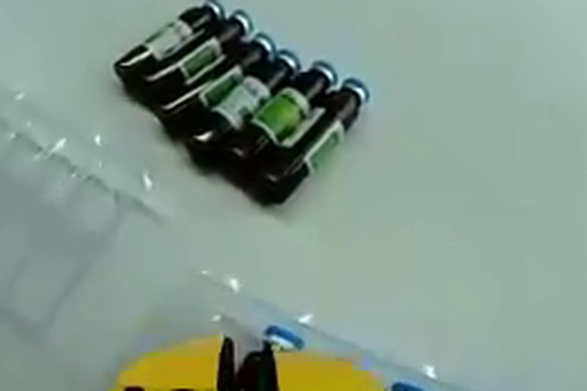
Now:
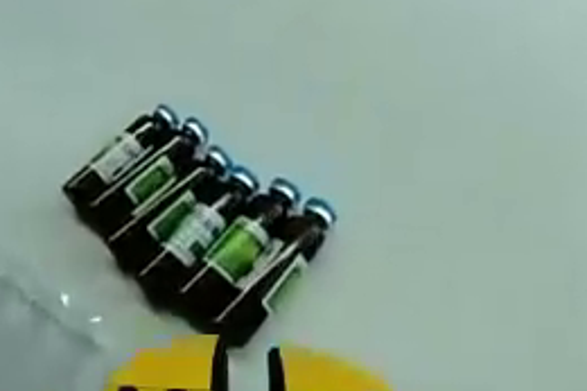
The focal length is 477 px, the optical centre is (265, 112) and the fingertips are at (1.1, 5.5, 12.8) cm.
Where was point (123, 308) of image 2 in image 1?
[172, 172]
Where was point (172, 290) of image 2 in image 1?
[220, 151]
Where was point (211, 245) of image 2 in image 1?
[257, 110]
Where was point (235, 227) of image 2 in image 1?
[280, 96]
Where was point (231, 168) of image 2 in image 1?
[275, 51]
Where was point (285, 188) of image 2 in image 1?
[324, 69]
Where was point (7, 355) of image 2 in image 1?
[53, 221]
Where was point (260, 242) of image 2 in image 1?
[303, 110]
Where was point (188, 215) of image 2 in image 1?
[237, 86]
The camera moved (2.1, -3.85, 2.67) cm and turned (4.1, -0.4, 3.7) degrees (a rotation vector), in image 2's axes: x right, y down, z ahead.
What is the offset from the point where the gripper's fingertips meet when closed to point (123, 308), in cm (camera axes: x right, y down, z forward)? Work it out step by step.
Same point in image 1: (172, 172)
Lens distortion: too large to triangulate
Depth ≈ 18.5 cm
Right of the camera ≈ -6.1 cm
Down from the camera ≈ 8.4 cm
Offset = (right, down, depth) - fingertips = (-6.1, 8.4, 18.5) - (1.1, 5.5, 12.8) = (-7.2, 2.9, 5.7) cm
Between the fingers? no
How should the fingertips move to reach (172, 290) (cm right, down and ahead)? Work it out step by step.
Same point in image 1: (220, 151)
Lens distortion: too large to triangulate
Depth ≈ 18.0 cm
Right of the camera ≈ -3.7 cm
Down from the camera ≈ 7.2 cm
Offset = (right, down, depth) - fingertips = (-3.7, 7.2, 18.0) - (1.1, 5.5, 12.8) = (-4.8, 1.7, 5.2) cm
Between the fingers? no
